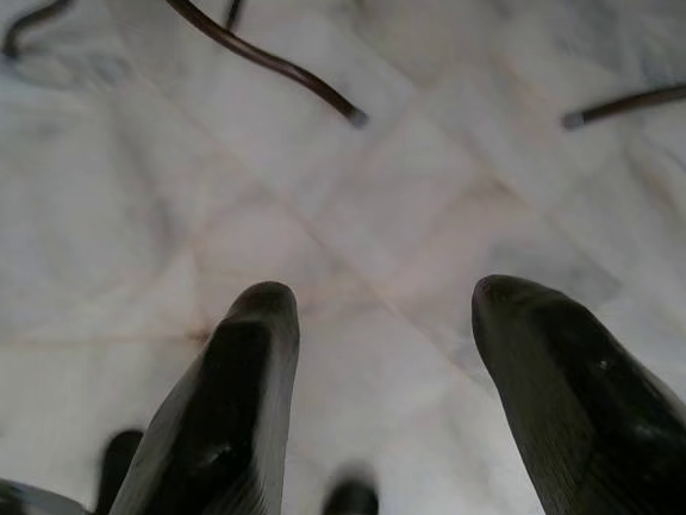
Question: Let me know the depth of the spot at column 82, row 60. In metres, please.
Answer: ~0.858 metres.

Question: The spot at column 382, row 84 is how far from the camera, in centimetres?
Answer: ~82.0 centimetres.

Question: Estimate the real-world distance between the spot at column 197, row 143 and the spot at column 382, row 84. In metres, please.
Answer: ~0.329 metres.

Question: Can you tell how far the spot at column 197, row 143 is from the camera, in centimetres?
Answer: ~80.6 centimetres.

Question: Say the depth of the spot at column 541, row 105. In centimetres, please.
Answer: ~80.9 centimetres.

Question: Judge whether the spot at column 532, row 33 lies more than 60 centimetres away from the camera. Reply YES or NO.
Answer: YES.

